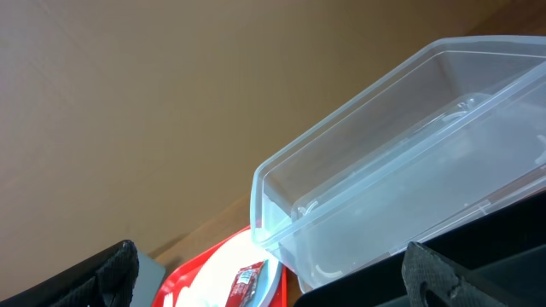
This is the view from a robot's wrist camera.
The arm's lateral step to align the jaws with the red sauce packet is 4 cm to the left.
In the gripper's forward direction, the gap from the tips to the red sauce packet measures 19 cm.
